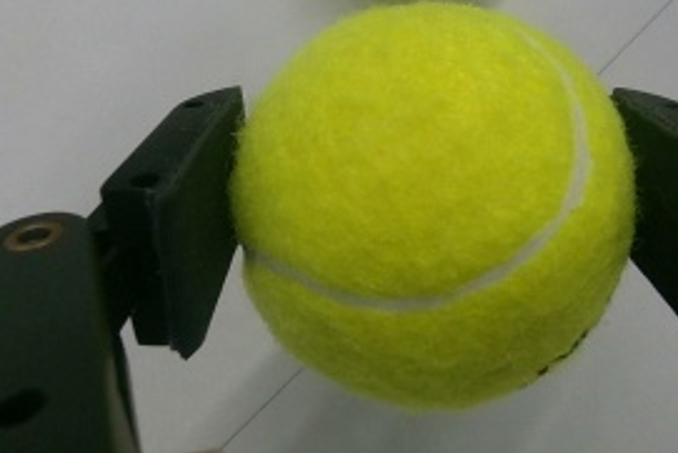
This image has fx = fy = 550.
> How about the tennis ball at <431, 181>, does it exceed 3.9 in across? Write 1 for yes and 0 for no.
0
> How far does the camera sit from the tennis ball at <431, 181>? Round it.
3 in
